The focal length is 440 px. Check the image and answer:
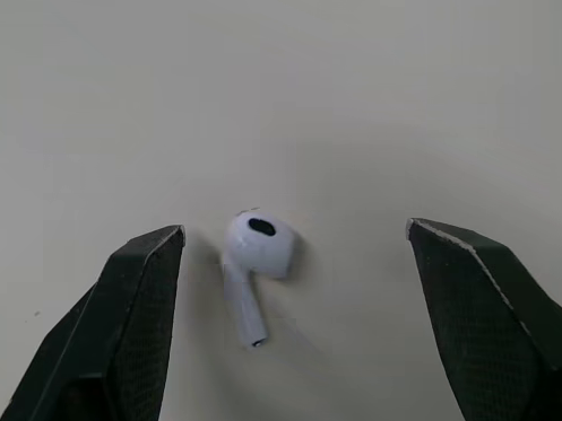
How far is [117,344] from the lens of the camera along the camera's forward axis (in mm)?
61

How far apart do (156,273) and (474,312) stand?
0.180 feet

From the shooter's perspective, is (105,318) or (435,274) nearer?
(105,318)

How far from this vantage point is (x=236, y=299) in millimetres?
104

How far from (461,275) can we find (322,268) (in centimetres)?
3.6

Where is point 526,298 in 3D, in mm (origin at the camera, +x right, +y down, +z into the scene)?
(36, 13, 67)

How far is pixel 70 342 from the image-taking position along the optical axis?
0.062 metres

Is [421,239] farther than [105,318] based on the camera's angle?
Yes

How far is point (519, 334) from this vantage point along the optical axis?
0.207 feet

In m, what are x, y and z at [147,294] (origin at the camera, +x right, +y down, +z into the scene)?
(-0.022, 0.014, 0.073)

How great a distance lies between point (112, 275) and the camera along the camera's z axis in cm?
7.1

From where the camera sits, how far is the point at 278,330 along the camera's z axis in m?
0.104

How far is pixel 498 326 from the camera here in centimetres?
6.8

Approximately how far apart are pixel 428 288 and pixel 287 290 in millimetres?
32

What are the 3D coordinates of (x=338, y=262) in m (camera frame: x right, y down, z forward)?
(0.014, 0.012, 0.107)

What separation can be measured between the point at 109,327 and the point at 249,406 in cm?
4.8

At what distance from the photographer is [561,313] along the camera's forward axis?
0.214ft

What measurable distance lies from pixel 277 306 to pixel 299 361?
0.043 feet

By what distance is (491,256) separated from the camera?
74 mm

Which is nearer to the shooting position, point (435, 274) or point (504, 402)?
point (504, 402)

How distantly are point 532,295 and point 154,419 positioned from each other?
6.4 cm
